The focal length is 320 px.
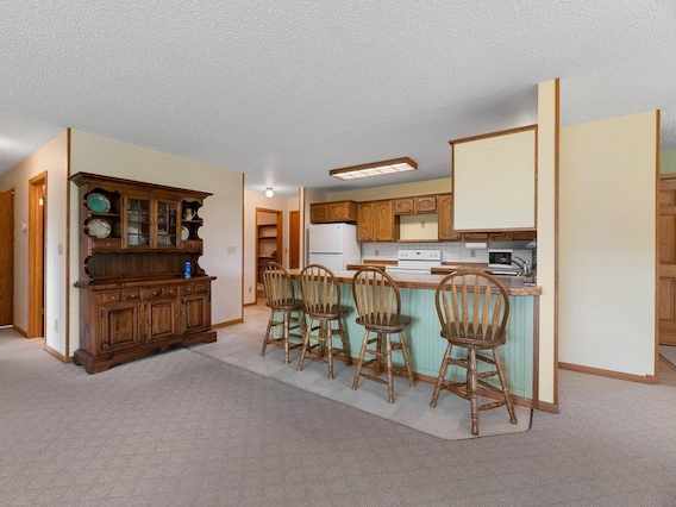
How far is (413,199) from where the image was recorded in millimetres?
5624

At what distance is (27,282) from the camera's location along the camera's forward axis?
4.01 metres

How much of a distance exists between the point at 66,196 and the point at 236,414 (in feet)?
9.37

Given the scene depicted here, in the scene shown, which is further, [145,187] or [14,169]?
[14,169]

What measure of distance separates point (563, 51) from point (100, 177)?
388 cm

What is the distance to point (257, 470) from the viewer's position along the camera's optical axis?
1.65m

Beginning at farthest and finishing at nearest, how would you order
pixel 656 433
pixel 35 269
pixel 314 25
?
pixel 35 269
pixel 656 433
pixel 314 25

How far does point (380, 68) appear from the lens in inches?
85.8

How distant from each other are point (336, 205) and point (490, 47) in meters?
4.24

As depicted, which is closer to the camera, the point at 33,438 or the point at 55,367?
the point at 33,438

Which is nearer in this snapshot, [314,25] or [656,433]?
[314,25]

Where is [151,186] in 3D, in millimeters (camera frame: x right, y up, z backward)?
(-2071, 746, -3403)

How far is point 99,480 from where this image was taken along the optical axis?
5.05 feet

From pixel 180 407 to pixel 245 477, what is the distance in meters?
0.97

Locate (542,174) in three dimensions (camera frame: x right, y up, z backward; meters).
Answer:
(1.48, 0.58, -2.37)

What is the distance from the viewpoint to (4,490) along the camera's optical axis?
145 centimetres

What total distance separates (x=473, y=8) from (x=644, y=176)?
2473 mm

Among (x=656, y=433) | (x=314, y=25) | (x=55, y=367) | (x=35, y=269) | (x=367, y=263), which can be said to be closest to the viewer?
(x=314, y=25)

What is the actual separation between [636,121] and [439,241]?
2.85 meters

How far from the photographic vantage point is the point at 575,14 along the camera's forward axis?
173 cm

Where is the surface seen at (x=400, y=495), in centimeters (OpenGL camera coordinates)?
(29, -116, -152)

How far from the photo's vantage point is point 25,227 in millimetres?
4050

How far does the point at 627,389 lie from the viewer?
2.76m
